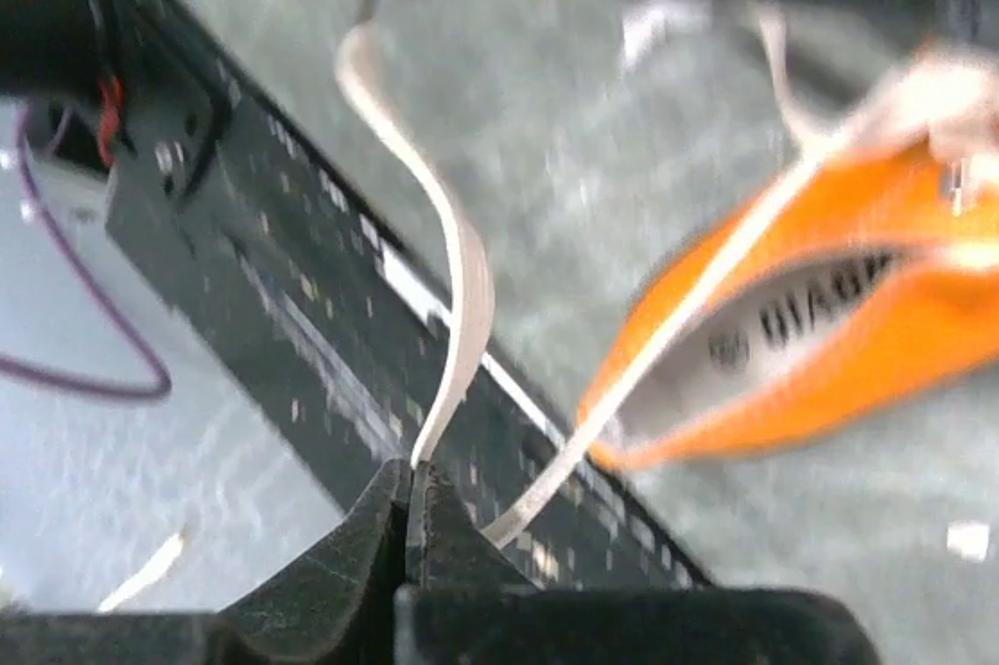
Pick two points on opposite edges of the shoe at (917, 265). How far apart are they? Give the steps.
Actual span ≈ 5.9 cm
Edge pixels: (845, 147), (978, 366)
Apparent span = √((978 - 845)² + (366 - 147)²) = 256 px
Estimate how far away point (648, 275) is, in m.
0.26
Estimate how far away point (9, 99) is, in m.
0.34
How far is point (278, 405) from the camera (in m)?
0.37
